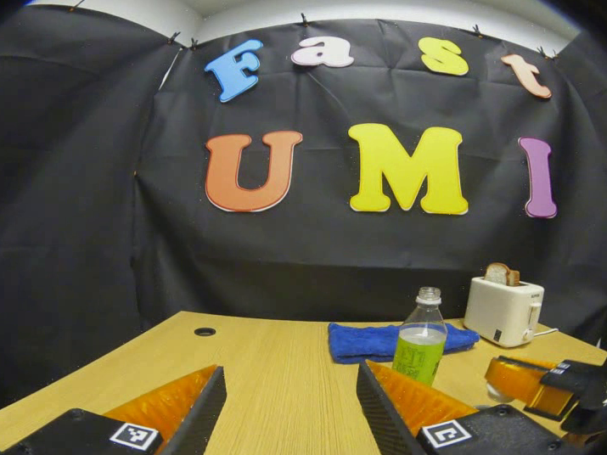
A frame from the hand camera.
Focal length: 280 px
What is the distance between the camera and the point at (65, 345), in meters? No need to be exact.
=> 0.41
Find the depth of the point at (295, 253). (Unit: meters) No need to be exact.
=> 0.63
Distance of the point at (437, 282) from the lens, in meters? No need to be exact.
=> 0.61
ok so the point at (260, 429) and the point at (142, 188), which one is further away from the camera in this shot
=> point at (142, 188)
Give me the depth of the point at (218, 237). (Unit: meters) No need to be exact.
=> 0.64
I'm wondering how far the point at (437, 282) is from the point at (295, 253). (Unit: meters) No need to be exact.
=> 0.36
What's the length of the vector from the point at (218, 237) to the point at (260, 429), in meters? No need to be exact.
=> 0.51
